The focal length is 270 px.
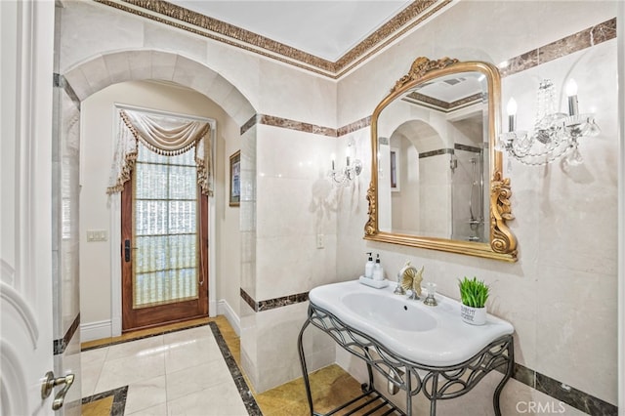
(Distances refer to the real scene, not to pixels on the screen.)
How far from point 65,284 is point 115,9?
1.58m

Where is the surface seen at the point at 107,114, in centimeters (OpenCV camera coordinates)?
(-213, -97, 278)

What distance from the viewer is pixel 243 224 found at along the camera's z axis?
2.22 meters

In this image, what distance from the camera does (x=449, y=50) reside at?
59.1 inches

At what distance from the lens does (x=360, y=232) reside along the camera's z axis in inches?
83.7

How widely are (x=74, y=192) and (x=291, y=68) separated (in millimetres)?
1714

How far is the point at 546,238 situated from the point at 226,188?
9.95ft

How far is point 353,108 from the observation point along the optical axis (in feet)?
7.24

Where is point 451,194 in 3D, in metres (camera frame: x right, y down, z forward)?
(0.79, -0.07, 1.52)

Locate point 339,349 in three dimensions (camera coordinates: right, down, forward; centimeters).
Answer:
(23, 122, 232)

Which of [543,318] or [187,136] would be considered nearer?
[543,318]

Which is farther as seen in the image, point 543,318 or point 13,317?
point 543,318

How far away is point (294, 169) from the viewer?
6.97 ft

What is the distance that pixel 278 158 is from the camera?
2055 mm

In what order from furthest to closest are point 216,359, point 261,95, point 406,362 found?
point 216,359 > point 261,95 > point 406,362

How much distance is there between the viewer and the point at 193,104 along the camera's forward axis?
3.18 meters

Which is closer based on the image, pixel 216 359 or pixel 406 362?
pixel 406 362

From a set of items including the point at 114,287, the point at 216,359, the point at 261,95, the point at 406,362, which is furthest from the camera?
the point at 114,287

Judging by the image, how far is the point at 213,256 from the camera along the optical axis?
3295 millimetres

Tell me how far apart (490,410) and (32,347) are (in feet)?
5.79

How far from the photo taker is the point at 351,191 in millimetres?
2227

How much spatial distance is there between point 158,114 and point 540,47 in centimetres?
332

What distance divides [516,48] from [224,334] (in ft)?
10.7
